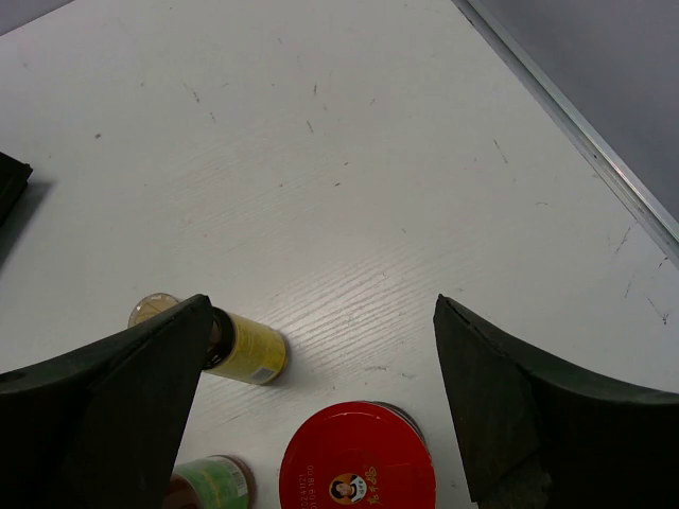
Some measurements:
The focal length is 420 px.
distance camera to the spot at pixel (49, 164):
434 mm
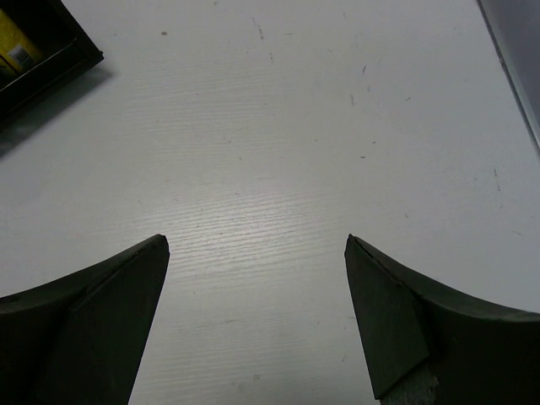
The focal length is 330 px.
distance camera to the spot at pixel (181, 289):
303 mm
